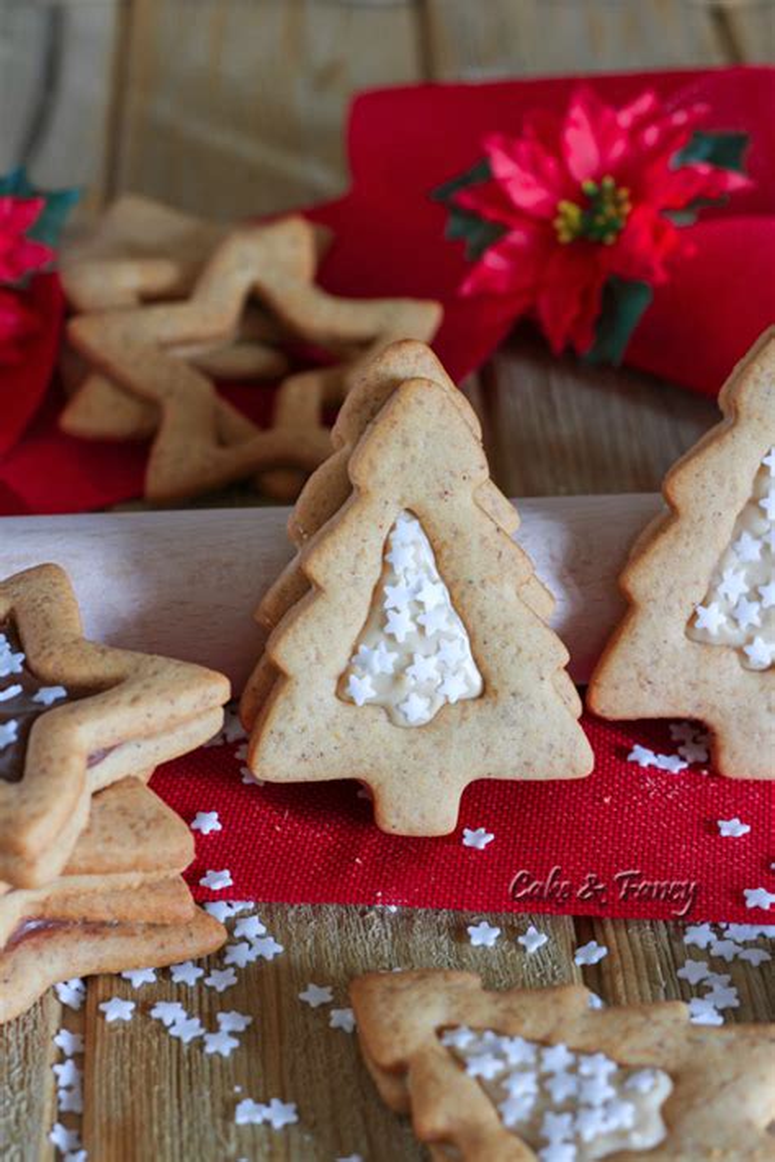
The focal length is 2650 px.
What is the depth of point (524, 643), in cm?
50.5
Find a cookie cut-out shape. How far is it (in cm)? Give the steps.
Location: (488, 612)
Endpoints: (416, 379), (419, 834)
Size in pixels = √((419 − 416)² + (834 − 379)²) = 455 px
Actual size ≈ 8.6 cm
Distance = focal length × actual size ÷ size in pixels = 2650 × 8.6 ÷ 455 = 50.1 cm
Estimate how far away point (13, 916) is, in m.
0.476
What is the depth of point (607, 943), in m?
0.497
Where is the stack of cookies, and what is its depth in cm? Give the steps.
Location: (208, 334)
Endpoints: (71, 324), (427, 340)
Size in pixels = √((427 − 71)² + (340 − 324)²) = 356 px
Actual size ≈ 8.2 cm
Distance = focal length × actual size ÷ size in pixels = 2650 × 8.2 ÷ 356 = 61.0 cm
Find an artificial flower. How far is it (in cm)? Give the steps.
Location: (586, 206)
Endpoints: (461, 291), (703, 108)
Size in pixels = √((703 − 461)² + (291 − 108)²) = 303 px
Actual size ≈ 7.0 cm
Distance = focal length × actual size ÷ size in pixels = 2650 × 7.0 ÷ 303 = 61.2 cm
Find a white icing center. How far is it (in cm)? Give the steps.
Location: (411, 638)
Endpoints: (411, 513), (411, 724)
Size in pixels = 724 − 513 = 211 px
Actual size ≈ 4.0 cm
Distance = focal length × actual size ÷ size in pixels = 2650 × 4.0 ÷ 211 = 50.2 cm
